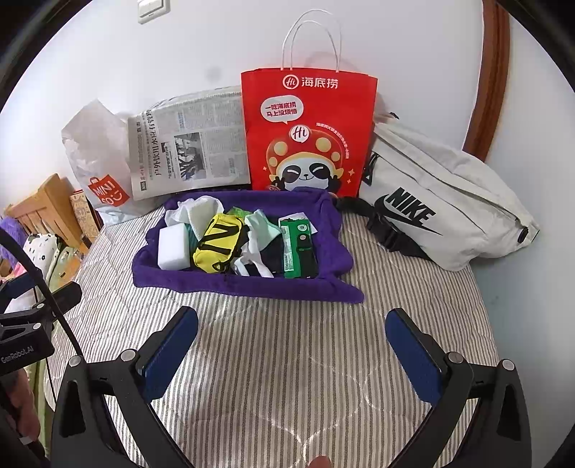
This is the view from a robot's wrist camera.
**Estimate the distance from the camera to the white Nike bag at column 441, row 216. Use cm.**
30.8

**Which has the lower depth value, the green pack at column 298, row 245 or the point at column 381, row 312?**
point at column 381, row 312

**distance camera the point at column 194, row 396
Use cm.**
22.3

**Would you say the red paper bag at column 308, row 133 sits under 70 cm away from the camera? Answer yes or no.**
Yes.

